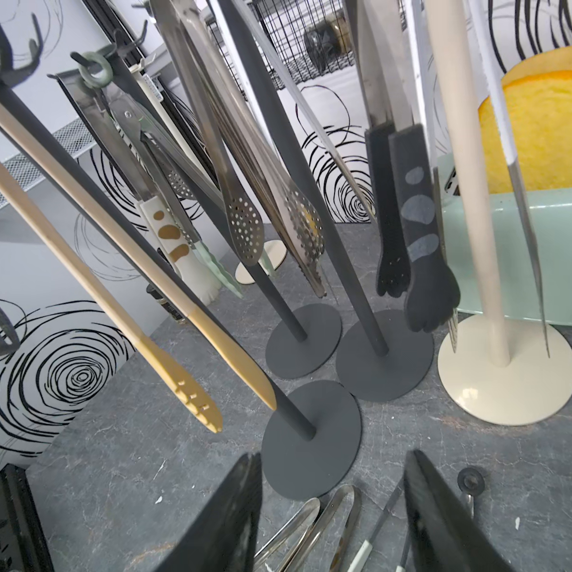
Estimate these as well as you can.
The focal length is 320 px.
gripper has to go left to reach the yellow bread slice at pixel (555,104)? Reply YES or NO.
=> NO.
how far do the fingers have to go forward to get to the yellow bread slice at pixel (555,104)
=> About 24.2 cm.
